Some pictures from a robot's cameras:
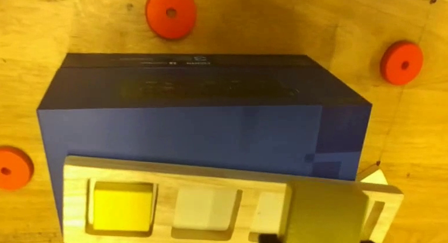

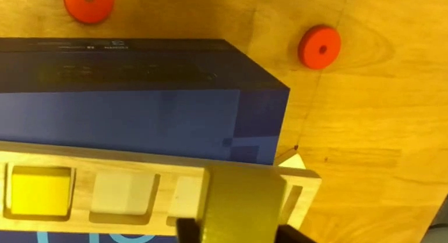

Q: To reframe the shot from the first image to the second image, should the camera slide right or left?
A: right
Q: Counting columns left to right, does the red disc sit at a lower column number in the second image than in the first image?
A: yes
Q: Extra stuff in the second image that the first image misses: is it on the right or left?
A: right
